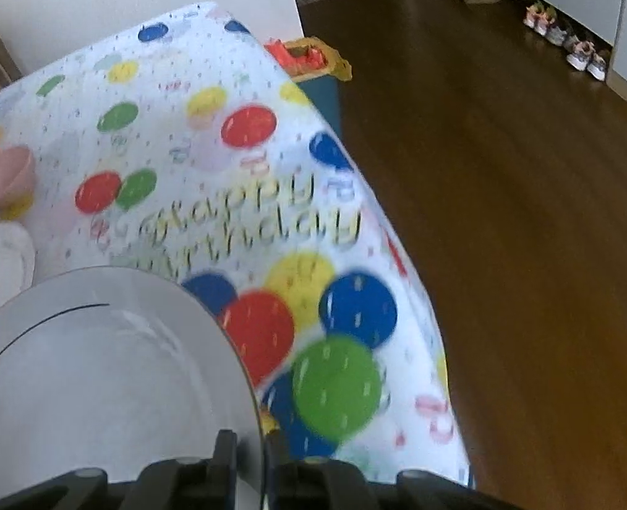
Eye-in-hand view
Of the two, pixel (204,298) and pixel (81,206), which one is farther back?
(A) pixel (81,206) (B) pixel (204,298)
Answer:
A
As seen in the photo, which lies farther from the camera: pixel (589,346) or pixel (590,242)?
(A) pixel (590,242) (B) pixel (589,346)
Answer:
A
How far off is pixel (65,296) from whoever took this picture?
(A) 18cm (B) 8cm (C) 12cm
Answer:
A
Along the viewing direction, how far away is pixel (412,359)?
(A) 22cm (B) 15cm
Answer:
A
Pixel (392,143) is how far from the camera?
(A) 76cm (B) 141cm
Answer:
B
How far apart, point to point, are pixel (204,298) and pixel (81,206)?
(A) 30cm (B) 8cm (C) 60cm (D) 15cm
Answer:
D
